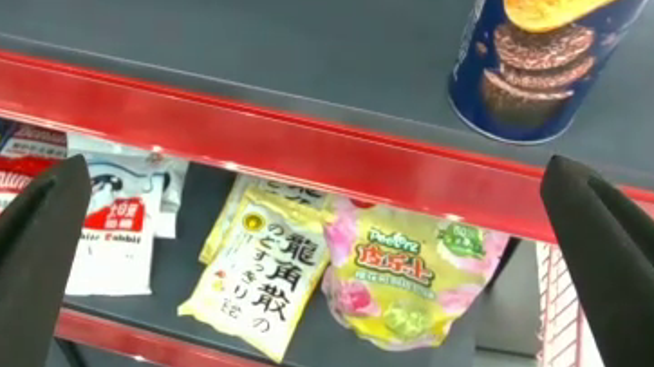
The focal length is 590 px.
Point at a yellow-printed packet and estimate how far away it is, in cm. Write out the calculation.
Location: (271, 259)
Endpoints: (231, 332), (292, 207)
Apparent size = √((292 − 231)² + (332 − 207)²) = 139 px
True size ≈ 17.3 cm
Depth = focal length × true size / apparent size = 590 × 17.3 / 139 = 73.4 cm
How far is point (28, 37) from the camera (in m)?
0.339
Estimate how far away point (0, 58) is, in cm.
34.2
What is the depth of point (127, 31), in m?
0.345
